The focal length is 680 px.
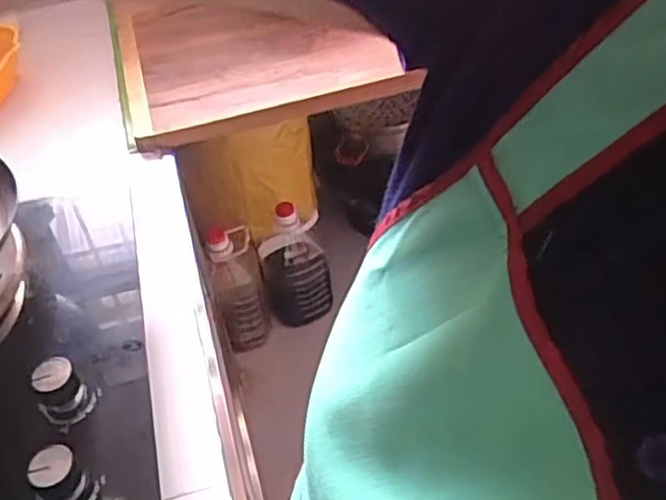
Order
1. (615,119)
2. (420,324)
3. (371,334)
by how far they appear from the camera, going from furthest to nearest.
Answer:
(371,334)
(420,324)
(615,119)

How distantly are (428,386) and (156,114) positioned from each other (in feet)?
3.15

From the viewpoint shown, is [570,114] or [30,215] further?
[30,215]

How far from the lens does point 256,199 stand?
5.011ft

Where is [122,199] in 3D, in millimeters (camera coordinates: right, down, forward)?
(-336, -80, 1075)

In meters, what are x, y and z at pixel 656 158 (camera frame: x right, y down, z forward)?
(0.084, -0.024, 0.177)

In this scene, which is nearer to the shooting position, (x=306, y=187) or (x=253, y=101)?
(x=253, y=101)

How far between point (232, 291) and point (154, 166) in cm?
50.9

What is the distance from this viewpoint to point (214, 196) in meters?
1.47

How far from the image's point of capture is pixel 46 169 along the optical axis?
1056 mm

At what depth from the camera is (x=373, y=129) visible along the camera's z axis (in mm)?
1558

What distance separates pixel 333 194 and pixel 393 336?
1.49 meters

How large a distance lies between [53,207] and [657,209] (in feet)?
2.83

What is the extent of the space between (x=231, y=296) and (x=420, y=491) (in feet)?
4.38

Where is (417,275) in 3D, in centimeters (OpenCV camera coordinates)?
(3.0, 0.9, 24.1)

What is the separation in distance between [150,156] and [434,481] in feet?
3.08

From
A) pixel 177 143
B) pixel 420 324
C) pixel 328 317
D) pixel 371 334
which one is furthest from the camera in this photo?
pixel 328 317

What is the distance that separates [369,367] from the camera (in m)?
0.25

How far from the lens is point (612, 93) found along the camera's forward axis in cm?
18.3

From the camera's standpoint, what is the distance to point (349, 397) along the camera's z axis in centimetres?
25.0

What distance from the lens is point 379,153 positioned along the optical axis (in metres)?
1.58

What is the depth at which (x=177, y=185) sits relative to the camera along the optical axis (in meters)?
1.09

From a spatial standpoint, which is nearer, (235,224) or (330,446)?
(330,446)
